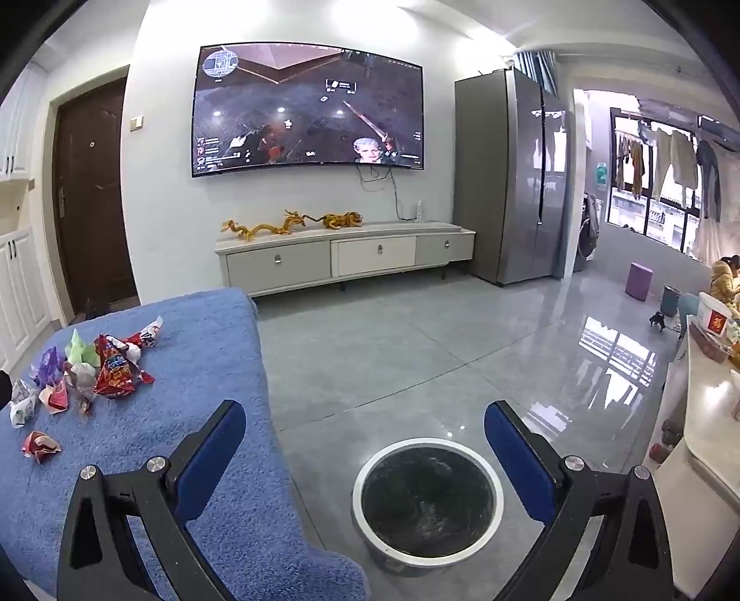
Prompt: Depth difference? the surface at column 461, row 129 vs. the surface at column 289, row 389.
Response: 0.83 m

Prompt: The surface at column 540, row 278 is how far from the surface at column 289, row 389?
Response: 2.48 m

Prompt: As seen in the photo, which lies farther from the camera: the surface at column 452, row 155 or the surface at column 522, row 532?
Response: the surface at column 452, row 155

